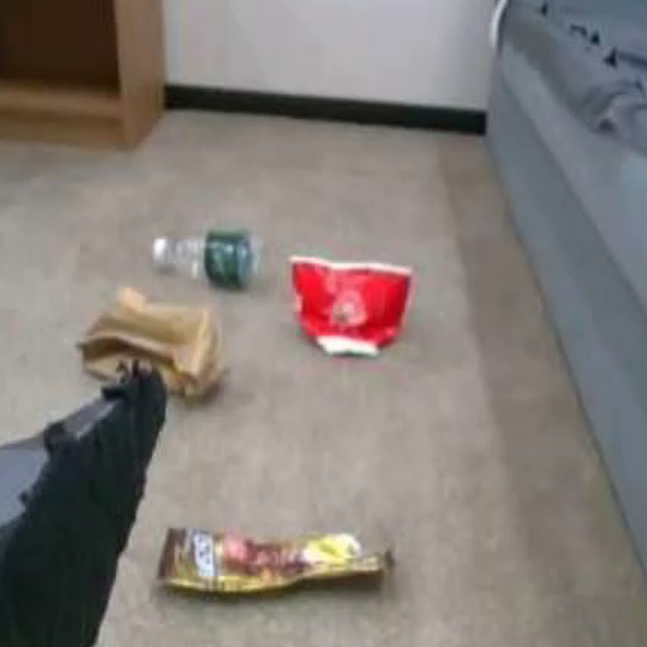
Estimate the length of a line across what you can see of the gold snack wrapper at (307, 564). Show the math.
Real size ≈ 21.2 cm
Edge pixels: (160, 559), (392, 568)
Size in pixels = √((392 - 160)² + (568 - 559)²) = 232 px
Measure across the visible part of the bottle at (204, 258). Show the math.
Real size ≈ 16.8 cm
Edge pixels: (152, 255), (258, 262)
Size in pixels = √((258 - 152)² + (262 - 255)²) = 106 px
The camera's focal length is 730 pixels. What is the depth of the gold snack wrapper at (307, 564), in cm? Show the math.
Distance from the camera = focal length · real size / size in pixels = 730 · 21.2 / 232 = 66.7 cm
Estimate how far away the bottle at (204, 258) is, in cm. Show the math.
Distance from the camera = focal length · real size / size in pixels = 730 · 16.8 / 106 = 115.7 cm
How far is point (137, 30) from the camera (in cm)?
160.3
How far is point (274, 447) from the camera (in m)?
0.83
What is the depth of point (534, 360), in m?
1.04
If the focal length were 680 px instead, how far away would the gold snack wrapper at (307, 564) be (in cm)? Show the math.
Distance from the camera = focal length · real size / size in pixels = 680 · 21.2 / 232 = 62.1 cm
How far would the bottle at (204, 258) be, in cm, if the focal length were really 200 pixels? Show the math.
Distance from the camera = focal length · real size / size in pixels = 200 · 16.8 / 106 = 31.7 cm
